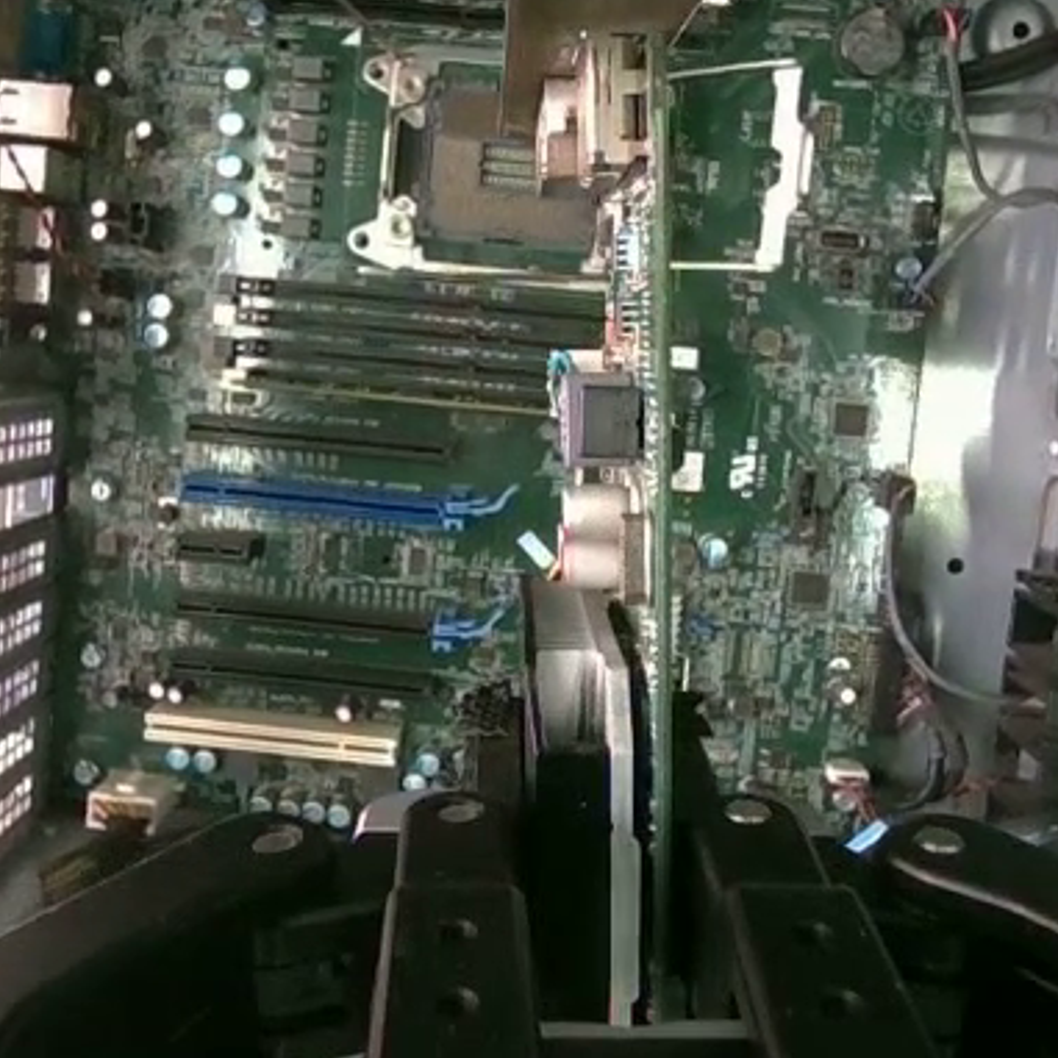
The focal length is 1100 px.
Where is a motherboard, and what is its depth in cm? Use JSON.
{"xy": [404, 362], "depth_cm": 36.7}
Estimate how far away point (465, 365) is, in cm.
36.7
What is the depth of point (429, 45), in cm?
36.0
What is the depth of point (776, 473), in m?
0.369
